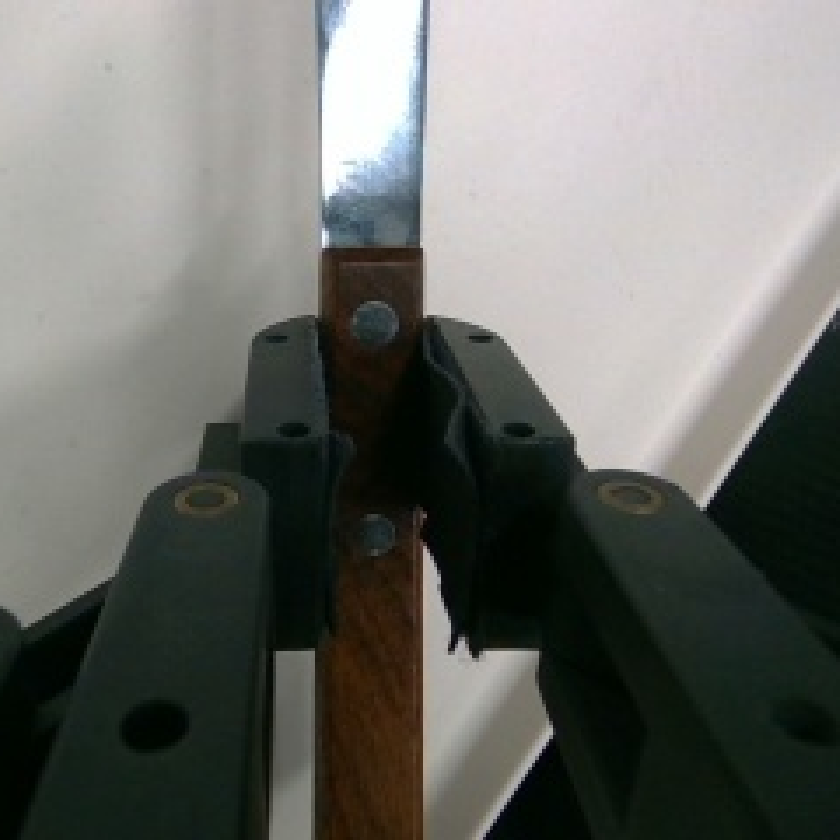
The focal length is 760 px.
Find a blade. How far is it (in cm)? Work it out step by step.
Position in the image: (372, 120)
Opposite edges: (323, 124), (421, 124)
Size in pixels = 421 - 323 = 98 px
Physical size ≈ 1.2 cm
Depth = focal length * physical size / size in pixels = 760 * 1.2 / 98 = 9.3 cm
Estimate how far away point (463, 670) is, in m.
0.152
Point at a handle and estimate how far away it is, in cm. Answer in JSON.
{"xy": [372, 579], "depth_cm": 10.5}
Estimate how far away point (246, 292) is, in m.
0.118
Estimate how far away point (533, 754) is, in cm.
14.8
